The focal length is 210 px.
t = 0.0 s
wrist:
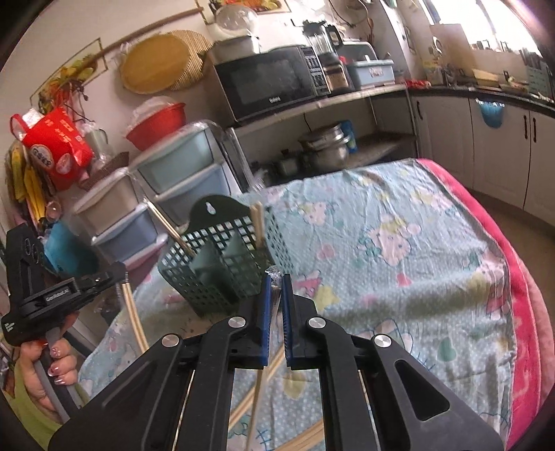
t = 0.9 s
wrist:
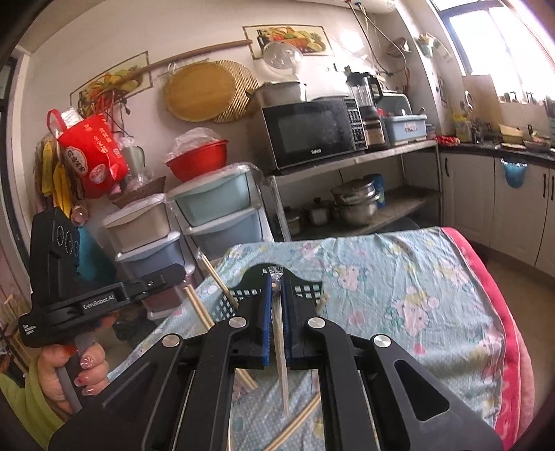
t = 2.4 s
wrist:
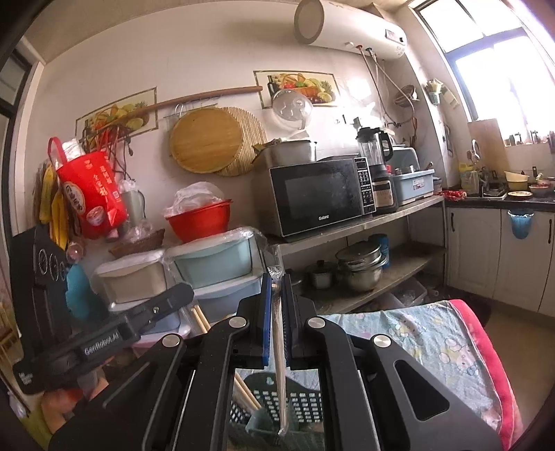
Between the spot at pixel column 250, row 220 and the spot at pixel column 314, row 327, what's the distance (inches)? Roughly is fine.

About 40 inches, straight-line.

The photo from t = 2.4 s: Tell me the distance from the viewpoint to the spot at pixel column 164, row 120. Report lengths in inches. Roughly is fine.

It's roughly 36 inches from the lens.

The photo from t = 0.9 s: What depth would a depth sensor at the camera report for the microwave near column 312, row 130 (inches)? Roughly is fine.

It's about 32 inches away.

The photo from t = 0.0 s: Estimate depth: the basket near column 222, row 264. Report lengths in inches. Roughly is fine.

9 inches or so.

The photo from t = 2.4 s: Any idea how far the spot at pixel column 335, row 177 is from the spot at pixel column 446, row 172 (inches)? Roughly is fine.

About 45 inches, straight-line.

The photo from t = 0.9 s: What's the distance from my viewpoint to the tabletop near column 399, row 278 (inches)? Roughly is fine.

It's roughly 16 inches from the lens.

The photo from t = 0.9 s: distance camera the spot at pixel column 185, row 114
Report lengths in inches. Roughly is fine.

Its depth is about 36 inches.

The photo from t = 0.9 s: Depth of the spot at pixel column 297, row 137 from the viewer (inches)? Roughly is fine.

Roughly 31 inches.

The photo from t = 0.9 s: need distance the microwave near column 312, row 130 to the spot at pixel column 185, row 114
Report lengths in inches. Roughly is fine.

I'd say 25 inches.

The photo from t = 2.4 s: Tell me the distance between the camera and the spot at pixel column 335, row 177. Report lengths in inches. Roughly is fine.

Roughly 33 inches.

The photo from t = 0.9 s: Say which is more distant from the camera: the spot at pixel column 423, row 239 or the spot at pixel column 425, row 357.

The spot at pixel column 423, row 239 is farther.

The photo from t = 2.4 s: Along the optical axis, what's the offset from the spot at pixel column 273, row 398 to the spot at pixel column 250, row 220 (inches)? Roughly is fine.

Approximately 33 inches.

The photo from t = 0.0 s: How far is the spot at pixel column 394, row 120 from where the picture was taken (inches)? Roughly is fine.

It's 47 inches away.

